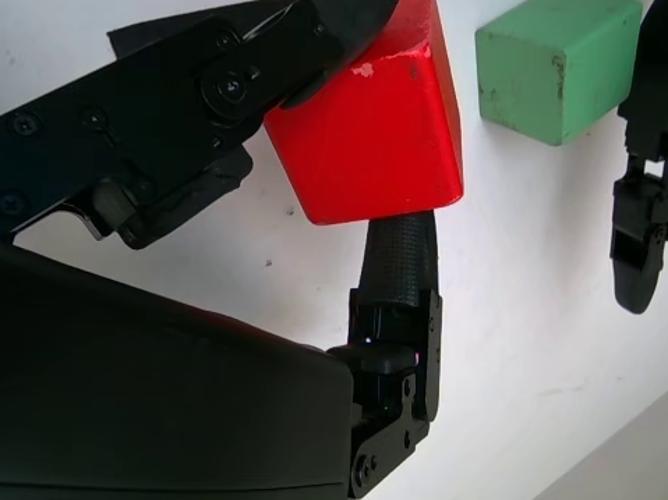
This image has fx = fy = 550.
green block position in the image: column 558, row 60
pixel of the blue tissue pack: Not in this picture.
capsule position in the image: No capsule in this image.
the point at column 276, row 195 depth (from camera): 0.23 m.
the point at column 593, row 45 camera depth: 0.22 m.
